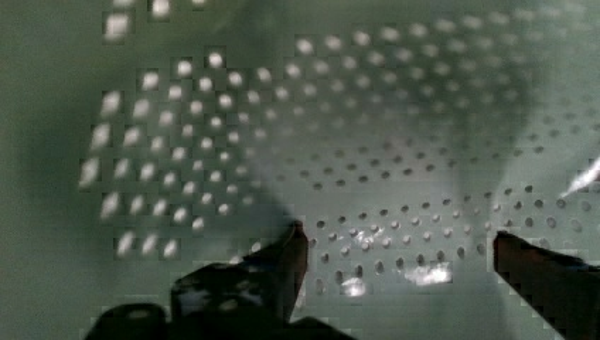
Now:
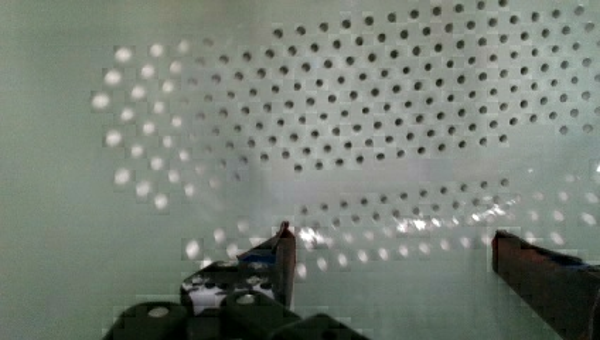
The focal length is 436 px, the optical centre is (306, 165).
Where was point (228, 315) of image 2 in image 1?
on the gripper
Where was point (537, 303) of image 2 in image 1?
on the gripper
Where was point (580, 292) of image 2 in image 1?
on the gripper
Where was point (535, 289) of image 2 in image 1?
on the gripper
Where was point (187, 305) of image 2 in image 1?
on the gripper
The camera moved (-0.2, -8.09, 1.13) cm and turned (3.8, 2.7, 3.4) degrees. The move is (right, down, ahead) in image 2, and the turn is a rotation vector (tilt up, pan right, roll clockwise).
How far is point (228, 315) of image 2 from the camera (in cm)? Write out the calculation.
Match in image 1: it moves with the camera, so can't triangulate
Estimated depth ≈ 10.1 cm
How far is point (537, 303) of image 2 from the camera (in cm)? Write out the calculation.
Match in image 1: it moves with the camera, so can't triangulate
Estimated depth ≈ 14.1 cm
